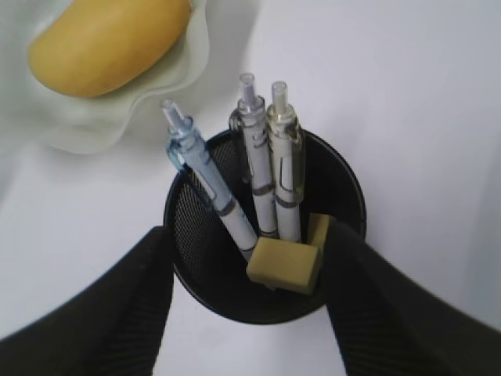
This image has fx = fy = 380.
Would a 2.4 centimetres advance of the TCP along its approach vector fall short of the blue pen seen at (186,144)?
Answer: yes
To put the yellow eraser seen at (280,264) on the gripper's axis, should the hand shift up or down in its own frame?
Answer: down
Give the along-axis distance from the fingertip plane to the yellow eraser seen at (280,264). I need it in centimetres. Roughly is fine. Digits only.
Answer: 3
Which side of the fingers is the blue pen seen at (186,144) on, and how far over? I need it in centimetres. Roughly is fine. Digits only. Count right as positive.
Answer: -2
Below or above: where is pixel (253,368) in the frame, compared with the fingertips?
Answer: below
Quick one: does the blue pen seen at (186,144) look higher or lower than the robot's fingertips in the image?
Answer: higher
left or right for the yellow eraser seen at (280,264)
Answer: right
